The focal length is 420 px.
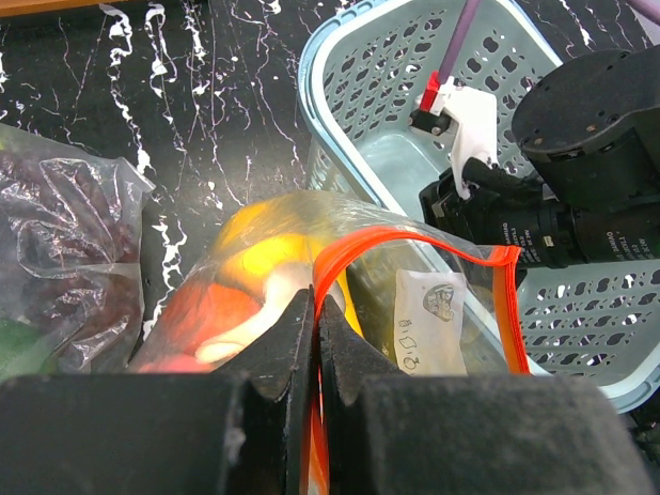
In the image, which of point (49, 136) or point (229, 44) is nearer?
point (49, 136)

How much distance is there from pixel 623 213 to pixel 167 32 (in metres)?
0.449

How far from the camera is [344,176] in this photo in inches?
10.32

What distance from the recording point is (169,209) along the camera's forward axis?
1.265ft

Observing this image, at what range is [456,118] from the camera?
262 millimetres

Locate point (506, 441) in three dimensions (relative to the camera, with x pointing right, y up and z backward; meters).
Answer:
(0.013, -0.014, -0.031)

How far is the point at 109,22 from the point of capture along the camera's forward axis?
42.9 cm

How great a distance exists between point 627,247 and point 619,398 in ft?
0.273

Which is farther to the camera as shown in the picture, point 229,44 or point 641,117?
point 229,44

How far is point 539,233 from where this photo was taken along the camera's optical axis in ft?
0.818

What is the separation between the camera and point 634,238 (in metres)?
0.219

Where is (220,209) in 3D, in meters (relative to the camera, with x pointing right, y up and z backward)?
(-0.104, 0.037, -0.396)

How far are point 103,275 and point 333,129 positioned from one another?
191 mm

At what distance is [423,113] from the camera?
0.902 feet

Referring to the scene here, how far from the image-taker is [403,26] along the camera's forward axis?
0.316m

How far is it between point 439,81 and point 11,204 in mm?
295

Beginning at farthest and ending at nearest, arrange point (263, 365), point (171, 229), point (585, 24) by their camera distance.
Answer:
point (585, 24) > point (171, 229) > point (263, 365)

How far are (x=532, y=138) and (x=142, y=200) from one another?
10.65 inches

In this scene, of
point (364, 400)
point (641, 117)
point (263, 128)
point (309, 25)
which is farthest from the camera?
point (309, 25)

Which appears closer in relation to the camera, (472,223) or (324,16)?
(472,223)

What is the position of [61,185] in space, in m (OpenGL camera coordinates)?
(-0.189, 0.044, -0.289)

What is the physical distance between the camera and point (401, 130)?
460 mm

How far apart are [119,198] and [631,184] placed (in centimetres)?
31.9
